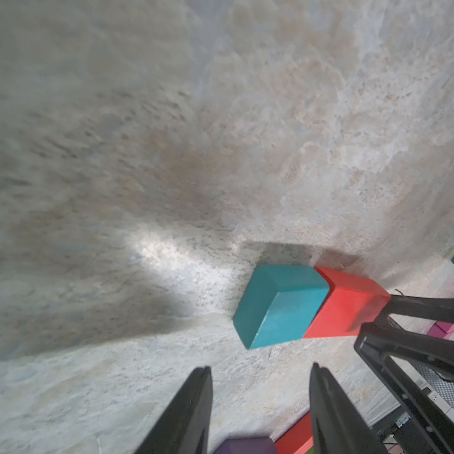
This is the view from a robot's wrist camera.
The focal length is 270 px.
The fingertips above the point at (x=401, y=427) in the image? yes
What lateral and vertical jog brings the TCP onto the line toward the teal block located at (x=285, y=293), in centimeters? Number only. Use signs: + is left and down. [-0.8, -2.3]
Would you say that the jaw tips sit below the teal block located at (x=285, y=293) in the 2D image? yes
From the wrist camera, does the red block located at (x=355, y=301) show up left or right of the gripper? right
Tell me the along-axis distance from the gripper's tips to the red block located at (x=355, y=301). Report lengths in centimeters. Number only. 3.8
